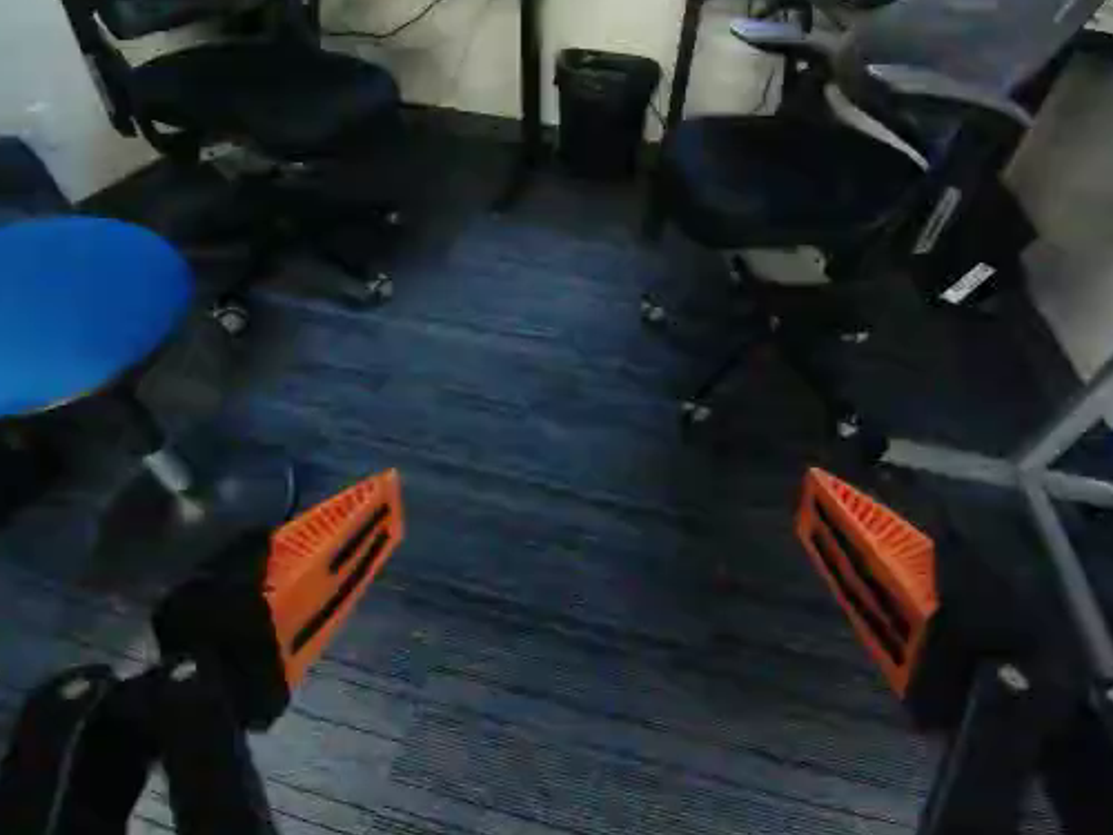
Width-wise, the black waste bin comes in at 1 foot.
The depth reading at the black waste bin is 6 feet.
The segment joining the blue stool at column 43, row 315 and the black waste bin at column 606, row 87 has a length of 6 feet.
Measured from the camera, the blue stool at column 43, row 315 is 2 feet away.
